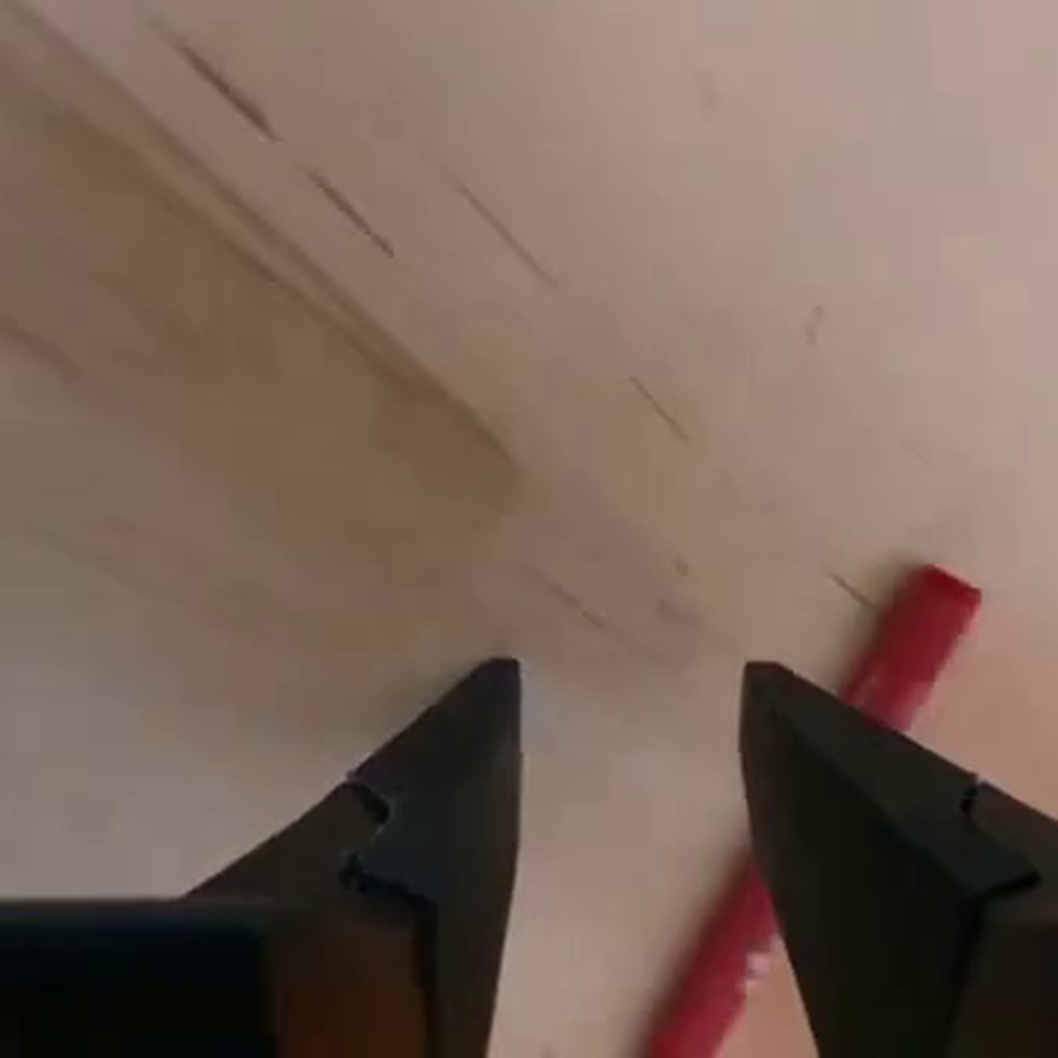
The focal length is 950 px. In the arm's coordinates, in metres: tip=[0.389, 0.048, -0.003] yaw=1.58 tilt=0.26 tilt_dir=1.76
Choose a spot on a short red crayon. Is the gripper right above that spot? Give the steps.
Short red crayon: at (909, 648)
Going straight down, the gripper lands at: (632, 681)
Gap right in the picture ≈ 0.038 m
Gap up in the picture ≈ 0.001 m
Picture right, in the arm's axes = (cos(yaw), sin(yaw)) = (cos(1.58), sin(1.58)) = (-0.009, 1.000)
Picture up, in the arm's axes = (-sin(yaw), cos(yaw)) = (-1.000, -0.009)
Move = gap right × picture right + gap up × picture up = 0.038 × (-0.009, 1.000) + 0.001 × (-1.000, -0.009) = (-0.001, 0.038) m
New position = tip + move = (0.389, 0.048) + (-0.001, 0.038) = (0.388, 0.086) m
Distance to move = √((-0.001)² + 0.038²) = 0.038 m
Lined up (within 0.02 m)? 0.038 ≥ 0.02, so no
